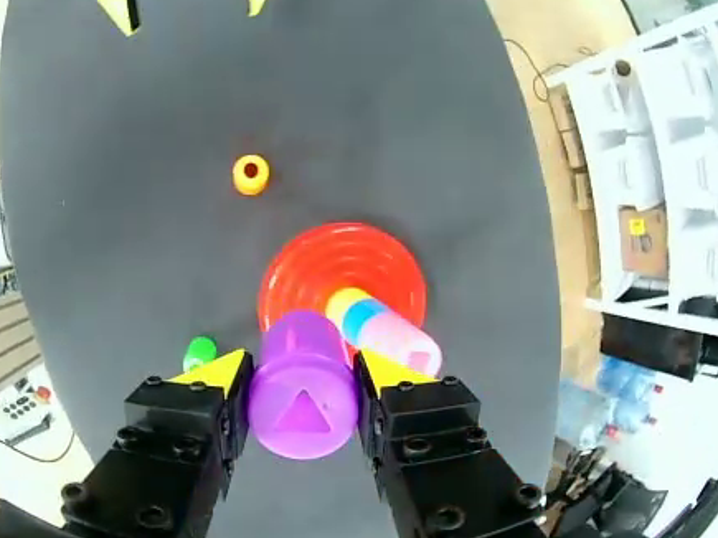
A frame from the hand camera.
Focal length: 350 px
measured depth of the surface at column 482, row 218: 15.5 in
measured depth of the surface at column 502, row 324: 16.5 in
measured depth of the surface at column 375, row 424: 3.3 in
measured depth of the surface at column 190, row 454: 2.4 in
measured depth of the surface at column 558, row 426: 53.9 in
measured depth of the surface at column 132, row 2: 5.7 in
